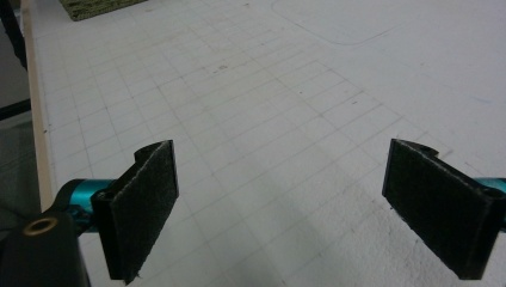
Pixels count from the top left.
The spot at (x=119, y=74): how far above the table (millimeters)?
Around 0 millimeters.
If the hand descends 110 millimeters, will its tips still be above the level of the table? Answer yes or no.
No.
